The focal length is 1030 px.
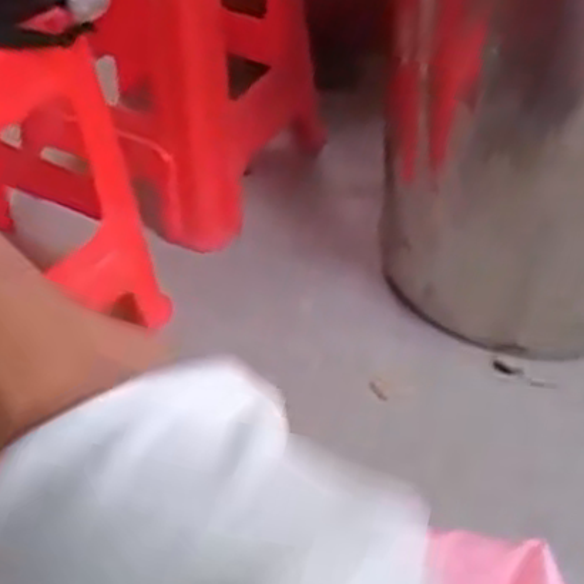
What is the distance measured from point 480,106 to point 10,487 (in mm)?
1374

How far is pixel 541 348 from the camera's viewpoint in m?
1.327

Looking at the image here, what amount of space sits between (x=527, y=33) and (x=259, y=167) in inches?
23.68

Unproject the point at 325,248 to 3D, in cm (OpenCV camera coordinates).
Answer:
(5.8, -7.4, 176.2)

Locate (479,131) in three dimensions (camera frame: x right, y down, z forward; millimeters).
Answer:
(285, -243, 1563)

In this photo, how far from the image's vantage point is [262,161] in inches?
68.45

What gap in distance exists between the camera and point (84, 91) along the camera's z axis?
1.306 meters

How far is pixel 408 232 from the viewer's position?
1.379 m

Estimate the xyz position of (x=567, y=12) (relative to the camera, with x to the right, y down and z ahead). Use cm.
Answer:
(31.6, -32.0, 117.5)

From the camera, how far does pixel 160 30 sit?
1453mm

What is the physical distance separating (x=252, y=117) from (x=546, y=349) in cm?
66.6

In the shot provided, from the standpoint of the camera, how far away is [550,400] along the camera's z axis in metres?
1.292

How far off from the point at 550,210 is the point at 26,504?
3.743 feet

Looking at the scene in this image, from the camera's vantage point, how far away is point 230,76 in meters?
1.668

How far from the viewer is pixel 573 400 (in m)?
1.284

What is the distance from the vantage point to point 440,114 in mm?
1562
